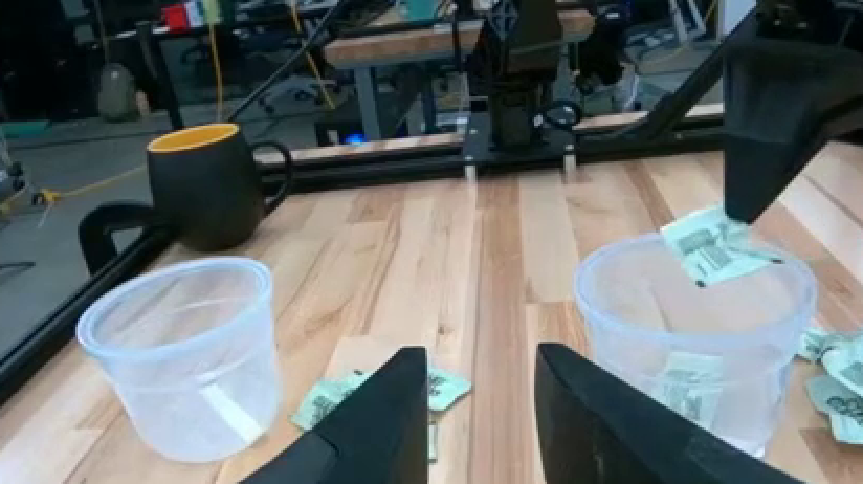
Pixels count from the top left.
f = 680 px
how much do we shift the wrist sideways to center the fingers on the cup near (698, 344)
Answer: Right: 9.8 cm.
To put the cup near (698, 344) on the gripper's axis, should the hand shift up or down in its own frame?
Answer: Down.
